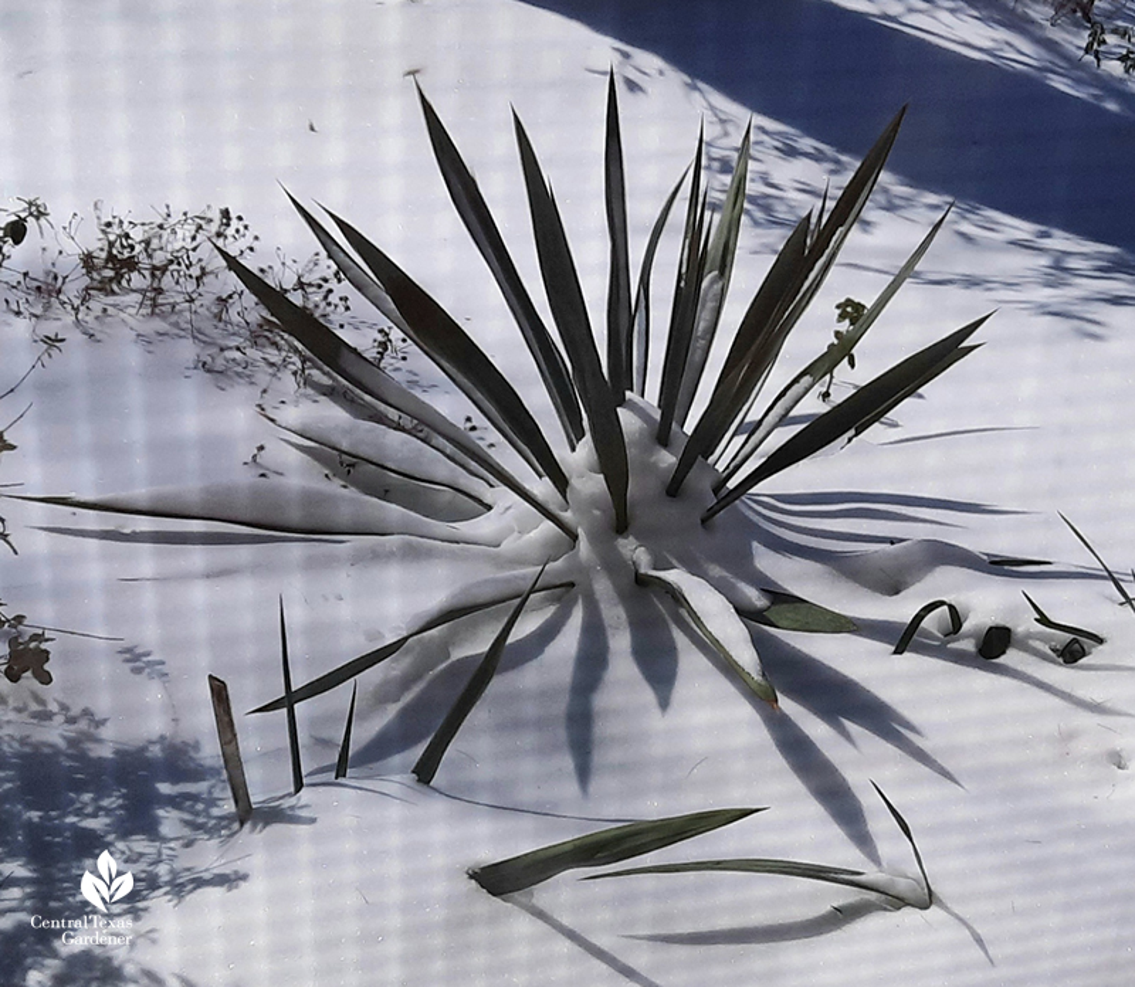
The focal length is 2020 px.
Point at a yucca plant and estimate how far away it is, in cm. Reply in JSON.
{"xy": [598, 393], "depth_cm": 236.3}
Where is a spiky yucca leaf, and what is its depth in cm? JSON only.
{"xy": [267, 512], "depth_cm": 246.7}
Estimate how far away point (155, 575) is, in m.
2.600
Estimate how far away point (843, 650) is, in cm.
250.3
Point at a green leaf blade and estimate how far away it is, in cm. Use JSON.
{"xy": [576, 329], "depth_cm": 238.4}
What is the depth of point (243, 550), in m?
2.648
